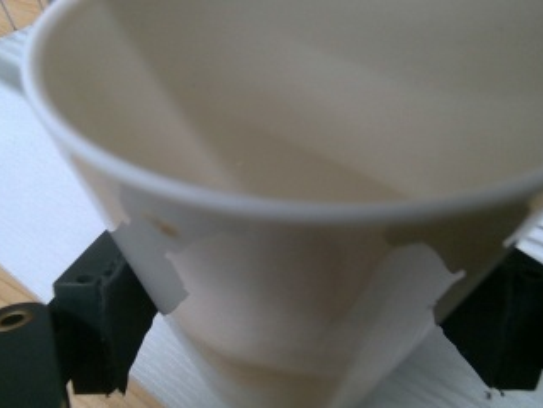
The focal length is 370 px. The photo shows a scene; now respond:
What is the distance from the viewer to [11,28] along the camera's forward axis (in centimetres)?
29.4

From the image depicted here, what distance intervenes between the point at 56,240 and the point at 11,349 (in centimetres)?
10.4

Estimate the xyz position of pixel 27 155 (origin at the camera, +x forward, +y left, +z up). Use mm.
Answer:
(178, 122, 24)

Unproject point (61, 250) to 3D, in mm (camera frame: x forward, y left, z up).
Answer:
(144, 84, -19)

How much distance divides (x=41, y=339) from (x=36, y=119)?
0.592 feet

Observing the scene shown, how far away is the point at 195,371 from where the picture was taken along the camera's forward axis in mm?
116

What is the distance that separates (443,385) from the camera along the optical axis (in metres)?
0.119

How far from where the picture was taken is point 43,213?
156 millimetres

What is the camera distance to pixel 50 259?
0.463ft

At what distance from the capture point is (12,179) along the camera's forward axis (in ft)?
0.549

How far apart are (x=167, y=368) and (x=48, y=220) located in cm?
8.5

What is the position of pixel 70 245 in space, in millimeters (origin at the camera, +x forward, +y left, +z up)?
(146, 82, -17)

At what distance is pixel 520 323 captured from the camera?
2.74 inches

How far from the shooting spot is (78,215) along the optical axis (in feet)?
0.511

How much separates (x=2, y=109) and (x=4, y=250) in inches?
4.08

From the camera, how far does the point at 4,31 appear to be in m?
0.291
